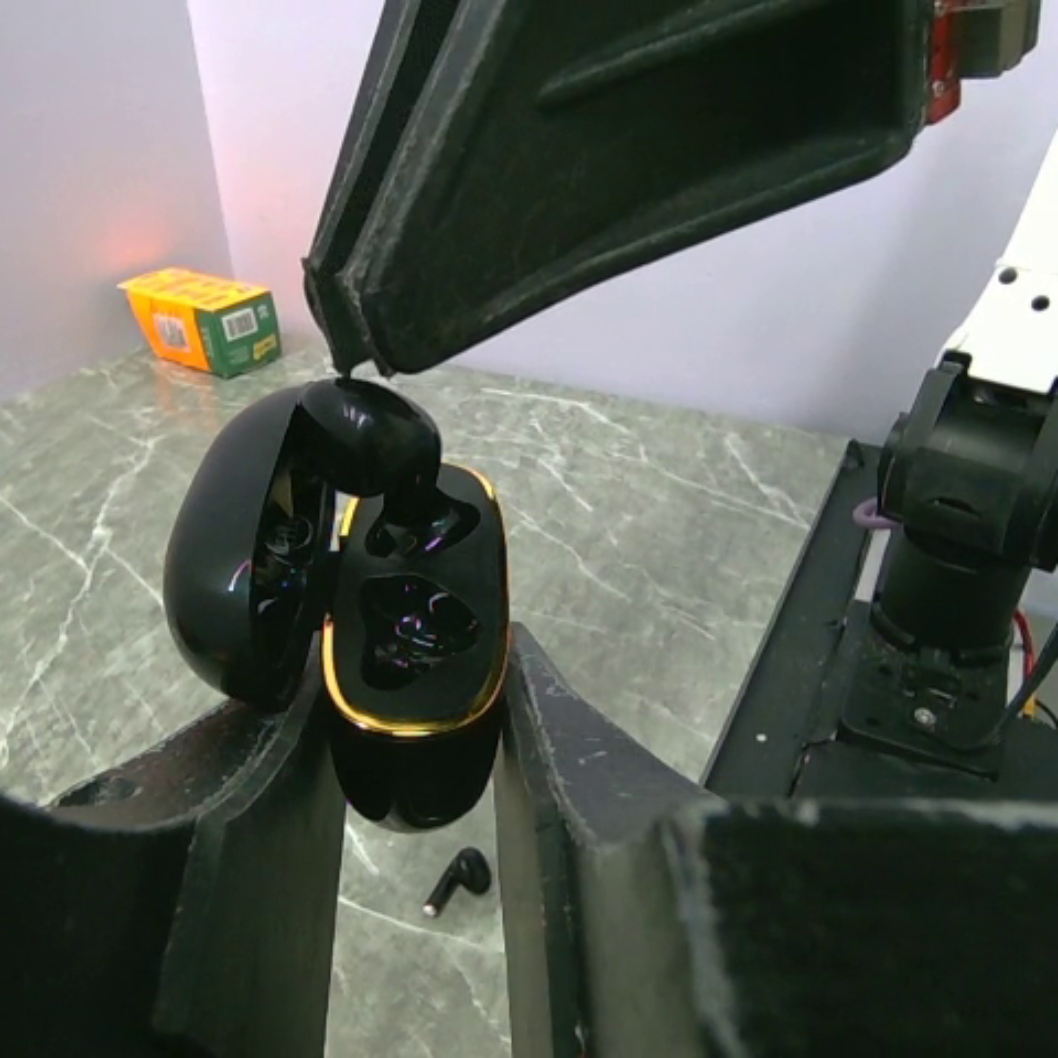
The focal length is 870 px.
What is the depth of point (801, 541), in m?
0.559
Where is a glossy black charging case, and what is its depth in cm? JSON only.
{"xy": [411, 622], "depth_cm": 11.2}
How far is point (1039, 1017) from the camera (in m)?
0.029
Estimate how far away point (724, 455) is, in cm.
66.2
